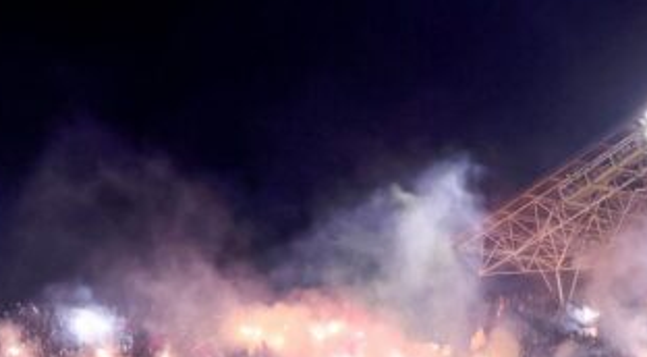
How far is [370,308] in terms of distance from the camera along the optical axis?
7743 cm

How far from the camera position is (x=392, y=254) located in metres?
74.4

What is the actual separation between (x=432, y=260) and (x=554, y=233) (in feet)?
28.5

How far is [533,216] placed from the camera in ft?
205

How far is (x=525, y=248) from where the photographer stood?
63901mm

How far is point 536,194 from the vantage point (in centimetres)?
5969

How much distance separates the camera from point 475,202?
214 ft

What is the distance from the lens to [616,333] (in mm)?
68416

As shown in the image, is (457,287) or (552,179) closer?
(552,179)

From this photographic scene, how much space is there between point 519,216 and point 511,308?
14.6 meters

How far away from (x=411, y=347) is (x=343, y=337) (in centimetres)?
603

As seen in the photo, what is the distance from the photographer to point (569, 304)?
68.5m

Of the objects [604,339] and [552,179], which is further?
[604,339]

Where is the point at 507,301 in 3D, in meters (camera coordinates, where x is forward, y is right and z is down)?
(75.82, 13.21, 8.88)

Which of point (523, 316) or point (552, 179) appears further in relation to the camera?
point (523, 316)

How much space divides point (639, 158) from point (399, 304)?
25.3m

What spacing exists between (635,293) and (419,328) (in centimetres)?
1543

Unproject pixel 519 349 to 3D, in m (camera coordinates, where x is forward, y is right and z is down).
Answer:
(70.97, 13.24, 11.55)

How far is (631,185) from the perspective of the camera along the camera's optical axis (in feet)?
196

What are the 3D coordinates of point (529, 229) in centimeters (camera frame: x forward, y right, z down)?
(6478, 1264, 312)

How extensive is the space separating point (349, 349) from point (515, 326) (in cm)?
1214
